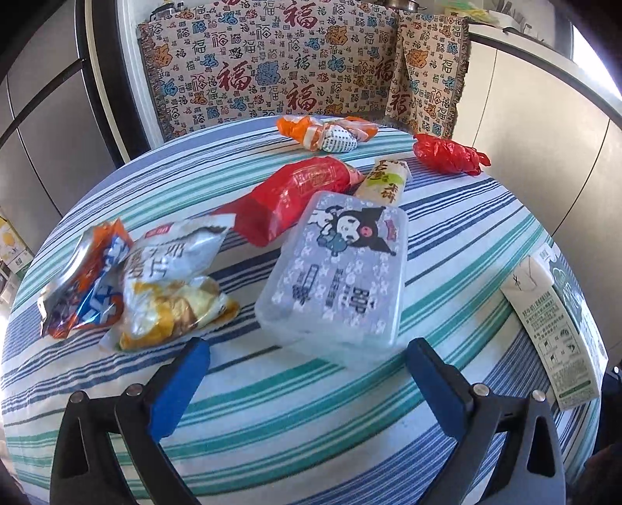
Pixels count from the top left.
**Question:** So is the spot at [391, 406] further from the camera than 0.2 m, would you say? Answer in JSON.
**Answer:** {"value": false}

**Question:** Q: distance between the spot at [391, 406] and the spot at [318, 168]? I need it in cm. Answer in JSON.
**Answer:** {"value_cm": 14.4}

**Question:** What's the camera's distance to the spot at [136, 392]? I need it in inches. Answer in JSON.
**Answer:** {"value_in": 2.4}

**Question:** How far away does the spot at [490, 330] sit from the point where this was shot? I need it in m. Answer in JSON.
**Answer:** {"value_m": 0.113}

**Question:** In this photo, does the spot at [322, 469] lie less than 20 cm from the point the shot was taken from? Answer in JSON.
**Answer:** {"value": true}

